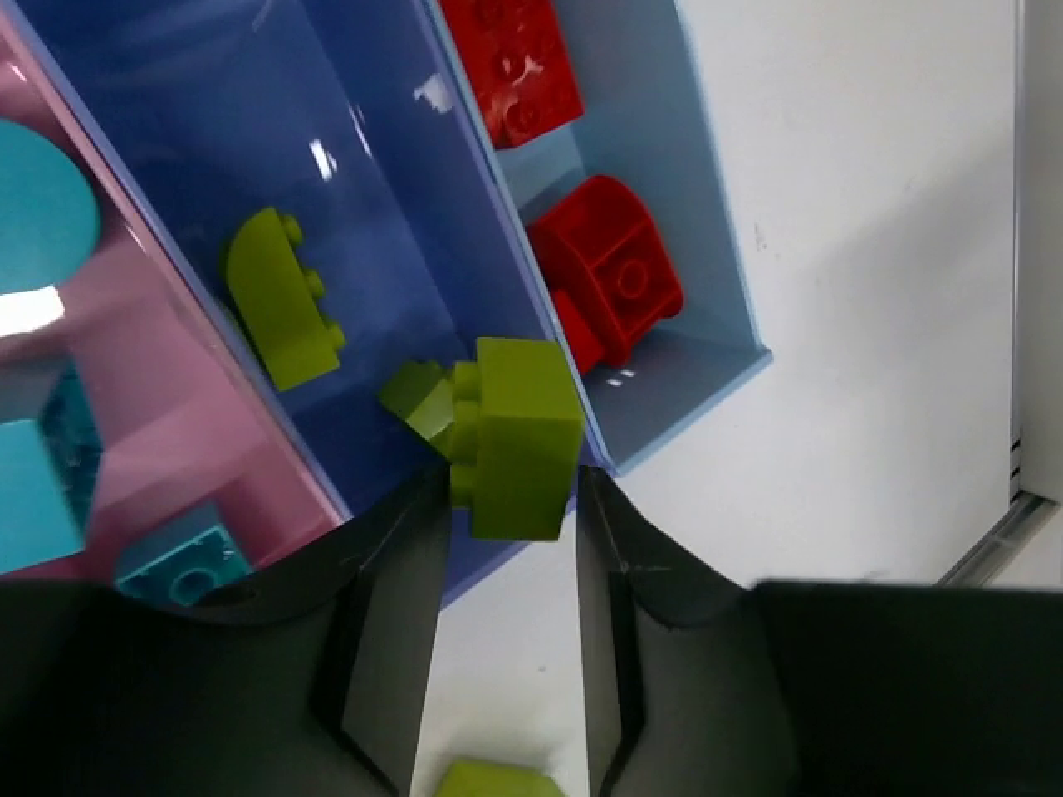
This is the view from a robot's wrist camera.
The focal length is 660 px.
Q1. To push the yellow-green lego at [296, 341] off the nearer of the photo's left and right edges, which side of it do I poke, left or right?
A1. Right

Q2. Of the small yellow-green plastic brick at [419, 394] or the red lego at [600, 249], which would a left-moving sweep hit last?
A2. The small yellow-green plastic brick

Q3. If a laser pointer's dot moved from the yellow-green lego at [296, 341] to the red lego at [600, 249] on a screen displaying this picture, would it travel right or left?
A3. Right

